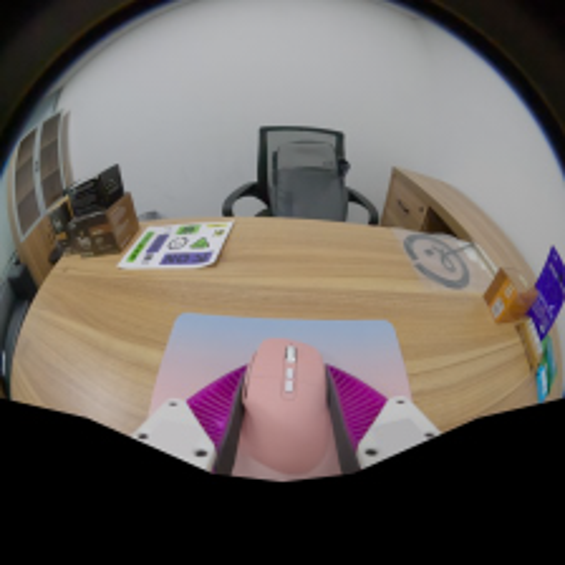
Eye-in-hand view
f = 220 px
- Report the depth value at the black office chair. Report lengths in millimetres. Digits only.
= 870
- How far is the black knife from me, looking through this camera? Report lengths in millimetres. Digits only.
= No black knife in this image
- Locate a wooden desk with one point.
= x=278, y=273
- For this image, is the point at x=162, y=127 less than 2000 mm away from the camera? (Y/N)
= Y
- What distance separates the sticker sheet from the camera? Report lengths in millimetres. Digits only.
= 359
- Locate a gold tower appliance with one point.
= Not in frame
